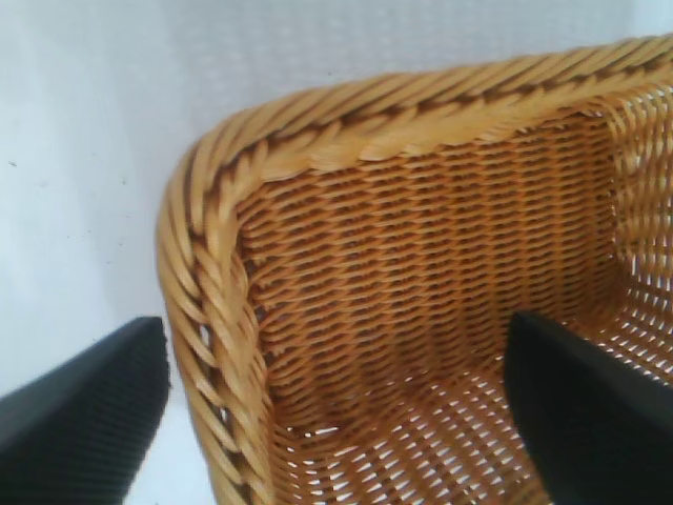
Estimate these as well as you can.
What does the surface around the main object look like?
It is a pale, whitish-grey surface with a few small dark specks.

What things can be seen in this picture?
A woven basket, dark gripper fingers and a pale surface.

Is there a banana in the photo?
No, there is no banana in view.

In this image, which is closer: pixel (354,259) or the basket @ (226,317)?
The basket @ (226,317) is nearer the lens.

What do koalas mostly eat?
Koalas mostly eat eucalyptus leaves.

